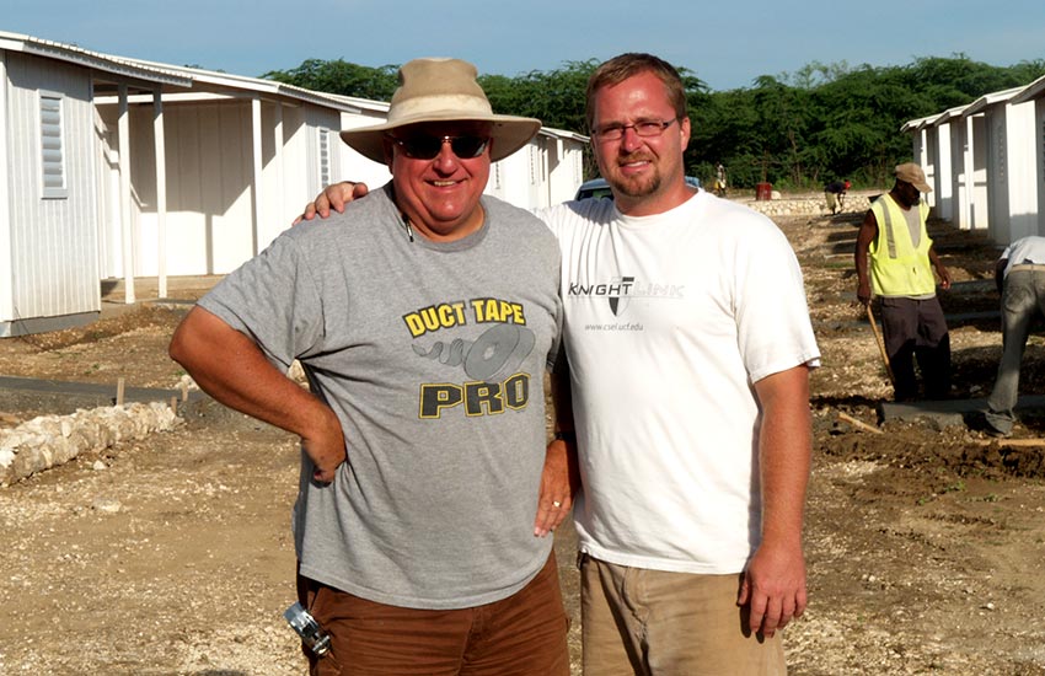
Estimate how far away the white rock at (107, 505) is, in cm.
810.9
